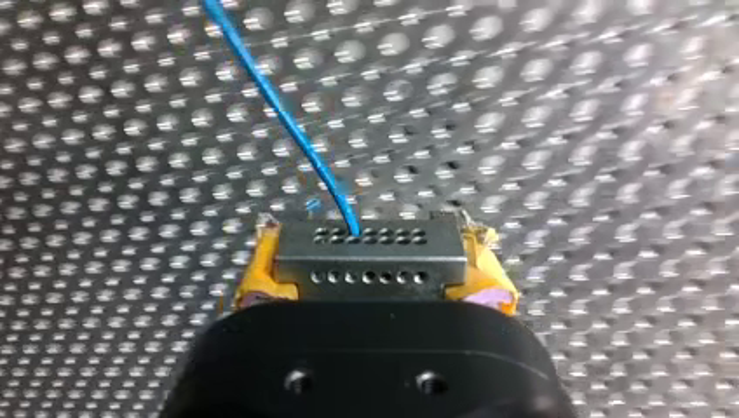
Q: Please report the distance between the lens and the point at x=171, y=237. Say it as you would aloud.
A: three hundred nine millimetres
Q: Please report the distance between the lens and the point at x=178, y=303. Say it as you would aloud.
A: three hundred thirty-six millimetres
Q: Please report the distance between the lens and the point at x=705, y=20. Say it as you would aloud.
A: two hundred twenty-six millimetres
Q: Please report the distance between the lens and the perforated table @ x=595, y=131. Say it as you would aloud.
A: two hundred fifty-five millimetres
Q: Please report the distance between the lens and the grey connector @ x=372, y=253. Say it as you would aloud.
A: one hundred nineteen millimetres
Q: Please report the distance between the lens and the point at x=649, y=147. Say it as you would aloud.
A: two hundred fifty-three millimetres
